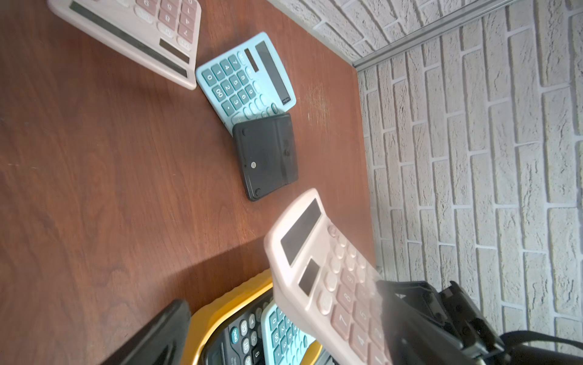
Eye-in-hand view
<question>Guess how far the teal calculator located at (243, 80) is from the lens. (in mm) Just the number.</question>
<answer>345</answer>
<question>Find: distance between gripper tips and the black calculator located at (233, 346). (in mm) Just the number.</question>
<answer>208</answer>
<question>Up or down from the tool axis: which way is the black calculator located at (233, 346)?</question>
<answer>down</answer>
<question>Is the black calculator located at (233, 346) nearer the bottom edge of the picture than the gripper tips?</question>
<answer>yes</answer>
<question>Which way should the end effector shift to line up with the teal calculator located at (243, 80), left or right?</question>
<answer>left</answer>
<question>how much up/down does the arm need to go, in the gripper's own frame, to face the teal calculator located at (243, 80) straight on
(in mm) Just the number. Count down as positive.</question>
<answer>-84</answer>
